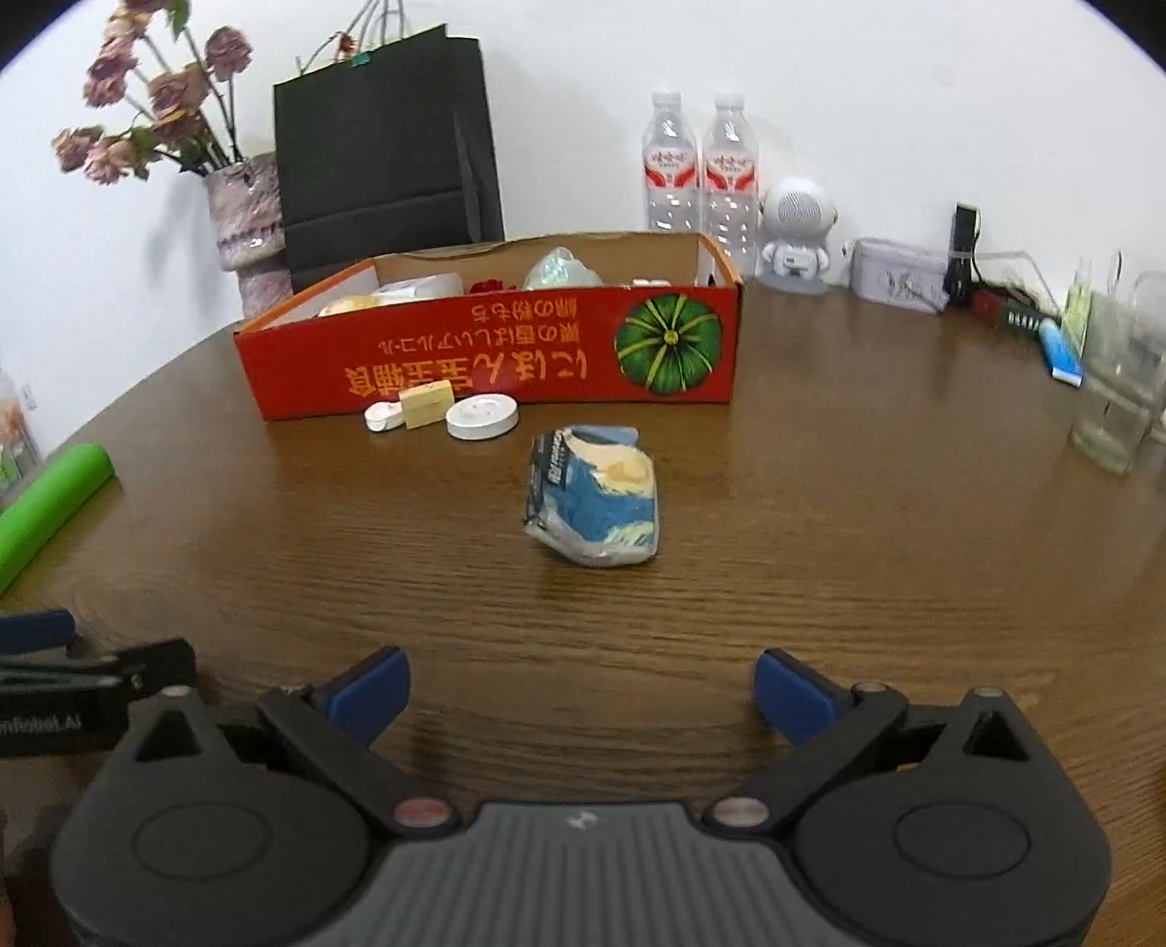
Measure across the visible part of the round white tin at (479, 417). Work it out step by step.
Actual size ≈ 4.0 cm
Edges: (446, 423), (518, 411)
Size in pixels = √((518 − 446)² + (423 − 411)²) = 73 px
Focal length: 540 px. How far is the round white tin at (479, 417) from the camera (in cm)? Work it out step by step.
Distance = focal length × actual size ÷ size in pixels = 540 × 4.0 ÷ 73 = 29.6 cm
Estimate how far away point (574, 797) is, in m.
0.13
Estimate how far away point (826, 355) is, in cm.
36.7
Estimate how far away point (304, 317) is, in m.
0.37
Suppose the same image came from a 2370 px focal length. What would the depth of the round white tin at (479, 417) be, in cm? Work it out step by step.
Distance = focal length × actual size ÷ size in pixels = 2370 × 4.0 ÷ 73 = 129.9 cm
